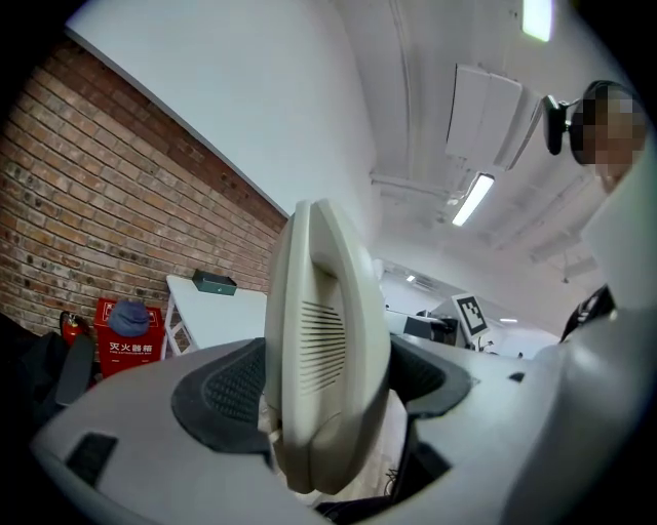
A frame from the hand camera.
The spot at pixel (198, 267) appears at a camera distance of 0.78 m.
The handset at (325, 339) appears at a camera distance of 0.08 m.
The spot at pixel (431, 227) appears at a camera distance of 3.09 m.
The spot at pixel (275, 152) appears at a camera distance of 0.79 m.
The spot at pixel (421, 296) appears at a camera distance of 4.60 m.
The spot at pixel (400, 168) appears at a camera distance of 2.13 m.
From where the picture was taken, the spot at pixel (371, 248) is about 3.61 m away.
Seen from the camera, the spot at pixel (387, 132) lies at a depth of 1.62 m.
